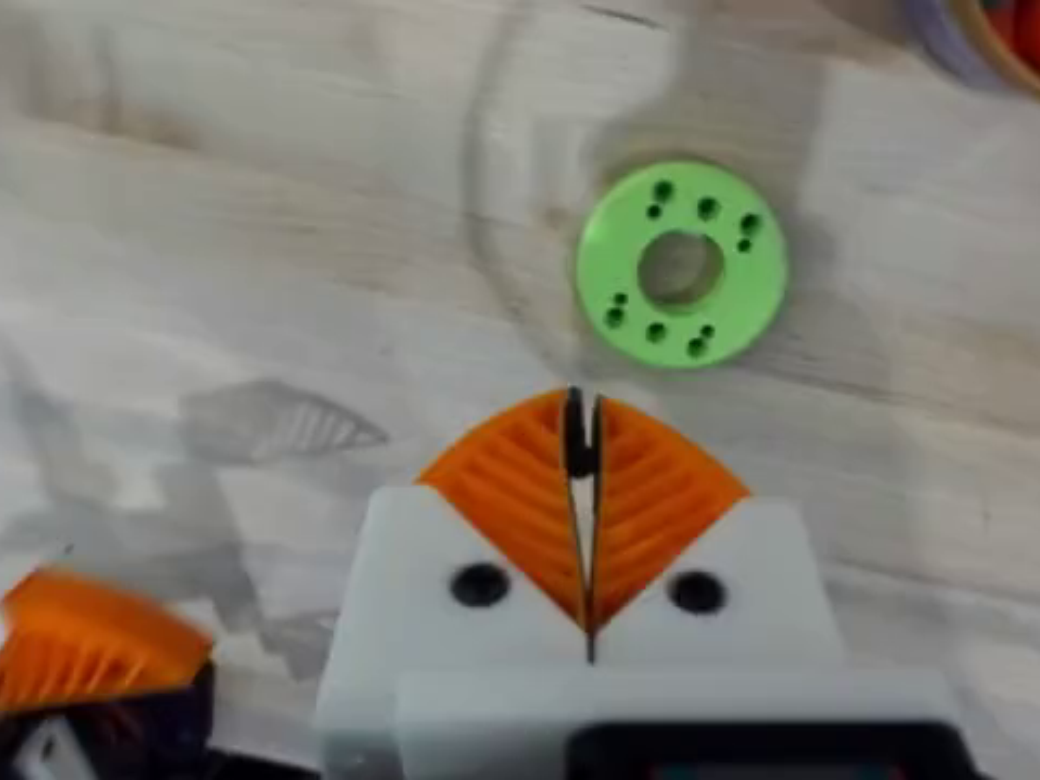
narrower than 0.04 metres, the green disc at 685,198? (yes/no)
No.

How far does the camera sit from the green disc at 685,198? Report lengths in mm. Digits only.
325

